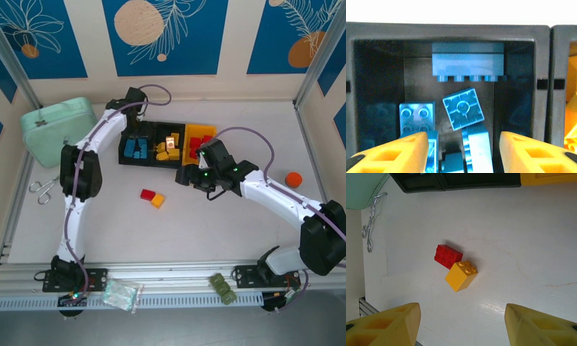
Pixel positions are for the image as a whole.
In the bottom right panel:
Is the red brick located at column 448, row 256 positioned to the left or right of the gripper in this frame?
left
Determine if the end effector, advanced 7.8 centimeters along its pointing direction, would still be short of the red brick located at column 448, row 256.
yes
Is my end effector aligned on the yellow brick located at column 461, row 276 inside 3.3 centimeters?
no
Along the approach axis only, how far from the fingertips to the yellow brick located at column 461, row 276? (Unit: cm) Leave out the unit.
11.6
